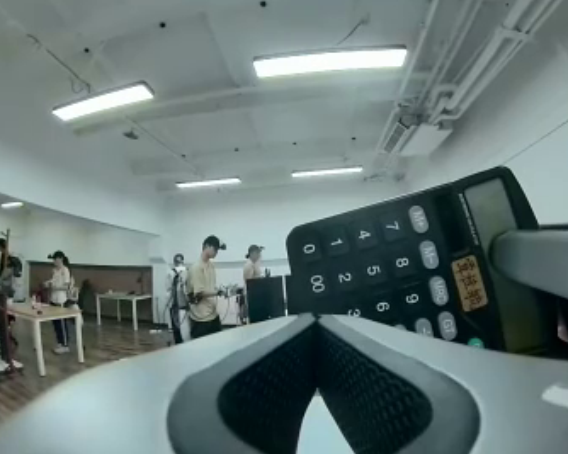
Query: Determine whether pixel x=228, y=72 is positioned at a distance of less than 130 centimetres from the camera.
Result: no
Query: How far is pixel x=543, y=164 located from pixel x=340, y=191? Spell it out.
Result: three hundred ninety-nine centimetres
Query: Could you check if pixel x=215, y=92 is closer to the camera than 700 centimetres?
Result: yes
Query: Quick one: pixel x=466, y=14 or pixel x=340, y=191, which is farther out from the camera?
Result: pixel x=340, y=191
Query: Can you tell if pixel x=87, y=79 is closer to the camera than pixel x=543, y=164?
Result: no
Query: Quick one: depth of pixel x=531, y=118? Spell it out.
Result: one hundred fifty-five centimetres
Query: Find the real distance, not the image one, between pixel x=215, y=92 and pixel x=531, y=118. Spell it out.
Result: three hundred forty centimetres
